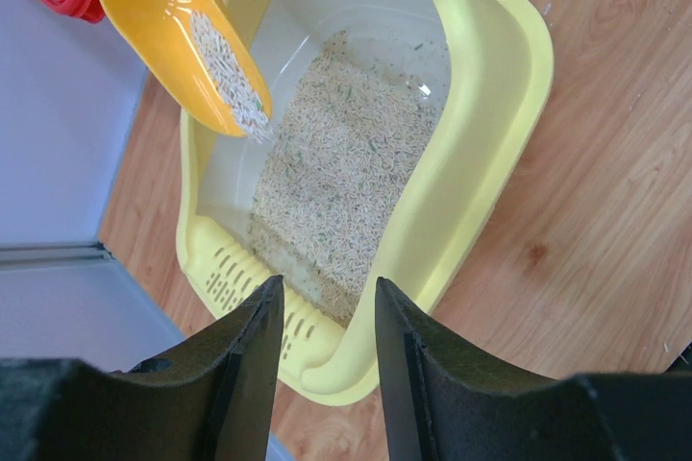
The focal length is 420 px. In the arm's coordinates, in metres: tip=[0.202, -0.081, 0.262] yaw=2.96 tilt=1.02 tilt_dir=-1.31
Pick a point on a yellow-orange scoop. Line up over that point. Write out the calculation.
Yellow-orange scoop: pixel (150, 21)
Spot straight below the gripper: (496, 254)
Gap right in the picture: about -0.146 m
Gap up in the picture: about 0.143 m
Picture right, in the arm's axes = (cos(yaw), sin(yaw)) = (cos(2.96), sin(2.96)) = (-0.984, 0.181)
Picture up, in the arm's axes = (-sin(yaw), cos(yaw)) = (-0.181, -0.984)
Move = gap right * picture right + gap up * picture up = -0.146 * (-0.984, 0.181) + 0.143 * (-0.181, -0.984) = (0.118, -0.167) m
Target = tip + move = (0.202, -0.081) + (0.118, -0.167) = (0.320, -0.248) m
Distance to move = sqrt(0.118^2 + (-0.167)^2) = 0.204 m
Already lined up (within 0.02 m)? 0.204 >= 0.02, so no
